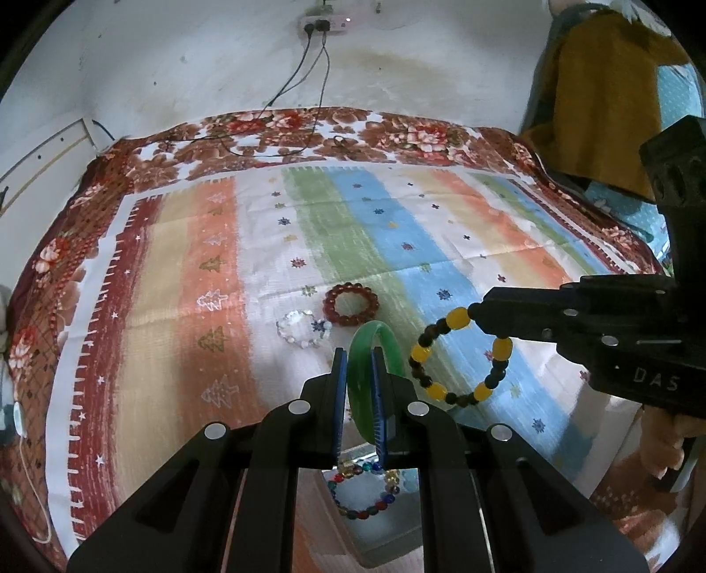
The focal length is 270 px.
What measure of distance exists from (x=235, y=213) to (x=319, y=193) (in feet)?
0.609

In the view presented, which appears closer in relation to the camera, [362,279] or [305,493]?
[305,493]

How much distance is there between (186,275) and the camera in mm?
345

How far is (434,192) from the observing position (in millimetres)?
645

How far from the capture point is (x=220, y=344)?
284 mm

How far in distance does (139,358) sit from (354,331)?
10.93 inches

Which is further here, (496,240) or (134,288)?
(496,240)

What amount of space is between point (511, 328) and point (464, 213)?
548 millimetres

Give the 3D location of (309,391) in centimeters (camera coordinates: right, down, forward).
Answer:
(-1.7, 3.6, 9.2)

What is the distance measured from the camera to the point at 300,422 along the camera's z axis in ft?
0.239

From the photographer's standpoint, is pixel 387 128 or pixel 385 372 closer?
pixel 385 372

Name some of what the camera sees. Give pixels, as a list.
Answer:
- clear bracelet [304,329]

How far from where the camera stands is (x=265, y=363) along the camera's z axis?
279 millimetres

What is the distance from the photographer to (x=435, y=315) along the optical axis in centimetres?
36.4

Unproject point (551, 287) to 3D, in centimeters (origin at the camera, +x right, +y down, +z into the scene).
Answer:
(39.5, -0.8, 44.9)

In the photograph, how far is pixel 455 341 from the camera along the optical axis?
0.334 meters

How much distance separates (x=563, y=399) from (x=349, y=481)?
30.3 centimetres

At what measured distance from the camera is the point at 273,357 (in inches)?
11.26
